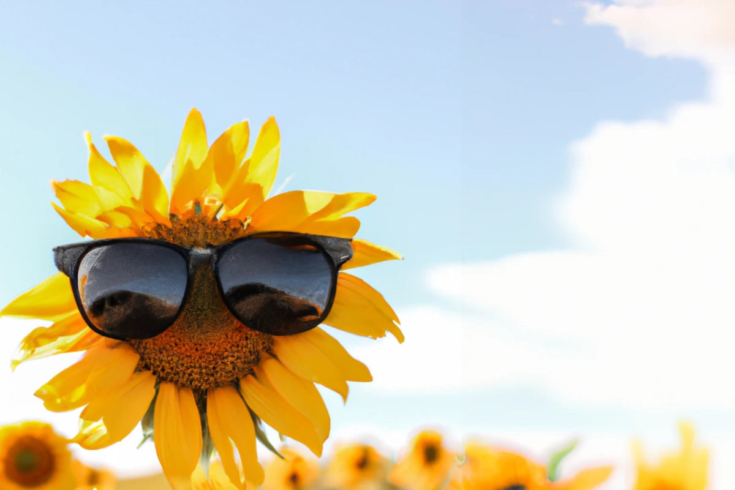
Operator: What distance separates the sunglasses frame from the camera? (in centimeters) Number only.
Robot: 53.3
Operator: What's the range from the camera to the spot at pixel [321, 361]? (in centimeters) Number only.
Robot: 56.9
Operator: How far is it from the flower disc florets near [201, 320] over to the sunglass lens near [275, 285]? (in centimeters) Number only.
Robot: 4.2
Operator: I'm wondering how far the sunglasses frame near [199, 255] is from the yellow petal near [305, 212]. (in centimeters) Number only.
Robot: 5.7
